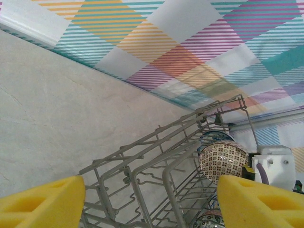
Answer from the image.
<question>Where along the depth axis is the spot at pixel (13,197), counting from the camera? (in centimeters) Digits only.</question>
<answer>6.8</answer>
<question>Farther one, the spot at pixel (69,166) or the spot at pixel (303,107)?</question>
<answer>spot at pixel (303,107)</answer>
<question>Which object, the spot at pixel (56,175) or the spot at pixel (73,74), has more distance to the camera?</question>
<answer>spot at pixel (73,74)</answer>
